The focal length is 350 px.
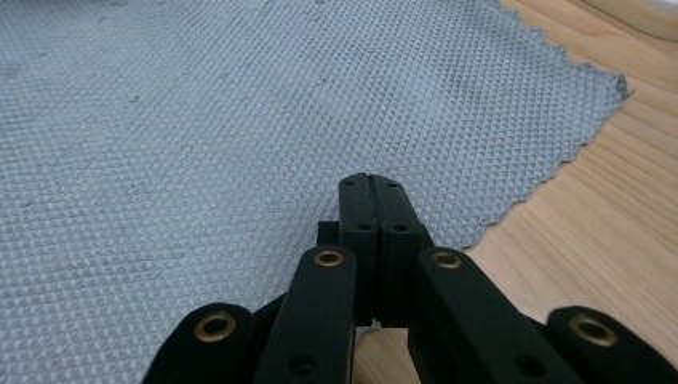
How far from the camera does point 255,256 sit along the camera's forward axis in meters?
0.092

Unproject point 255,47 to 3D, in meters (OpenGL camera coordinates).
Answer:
(-0.036, 0.063, -0.151)

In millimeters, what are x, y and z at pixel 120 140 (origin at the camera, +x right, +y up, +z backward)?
(-80, 19, -126)

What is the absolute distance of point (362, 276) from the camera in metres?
0.078

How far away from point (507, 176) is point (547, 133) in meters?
0.027

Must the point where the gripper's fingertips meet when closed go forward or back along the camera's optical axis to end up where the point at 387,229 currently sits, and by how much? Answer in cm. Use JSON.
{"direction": "back", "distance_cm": 3.7}

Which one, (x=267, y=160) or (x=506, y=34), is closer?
(x=267, y=160)

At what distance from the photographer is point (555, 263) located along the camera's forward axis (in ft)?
0.351

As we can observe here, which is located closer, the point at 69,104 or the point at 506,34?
the point at 69,104

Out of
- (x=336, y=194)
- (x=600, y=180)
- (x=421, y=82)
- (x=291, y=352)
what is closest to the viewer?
(x=291, y=352)

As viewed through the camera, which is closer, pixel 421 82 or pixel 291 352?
pixel 291 352

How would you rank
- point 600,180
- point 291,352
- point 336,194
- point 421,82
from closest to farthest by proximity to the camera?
1. point 291,352
2. point 336,194
3. point 600,180
4. point 421,82

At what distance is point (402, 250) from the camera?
0.075 meters

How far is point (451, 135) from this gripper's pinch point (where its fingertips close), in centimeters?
4.7

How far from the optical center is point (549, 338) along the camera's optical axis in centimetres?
5.7

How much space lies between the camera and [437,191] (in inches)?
4.66

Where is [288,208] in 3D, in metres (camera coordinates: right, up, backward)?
(-0.014, -0.005, -0.099)

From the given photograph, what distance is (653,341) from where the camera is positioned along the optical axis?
97mm

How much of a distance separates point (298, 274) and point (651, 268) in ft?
0.368

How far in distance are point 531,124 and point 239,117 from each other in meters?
0.112

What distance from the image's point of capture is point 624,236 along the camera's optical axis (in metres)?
0.112

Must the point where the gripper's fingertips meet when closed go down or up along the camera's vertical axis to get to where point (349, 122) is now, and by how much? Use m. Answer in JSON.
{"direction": "up", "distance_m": 0.033}

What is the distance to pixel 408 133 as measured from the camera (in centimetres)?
13.0

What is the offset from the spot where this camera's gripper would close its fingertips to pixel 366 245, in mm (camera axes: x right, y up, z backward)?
(-3, -5, 36)

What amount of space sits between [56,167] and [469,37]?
6.78 inches

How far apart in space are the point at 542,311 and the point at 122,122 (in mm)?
156

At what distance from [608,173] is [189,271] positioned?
141 millimetres
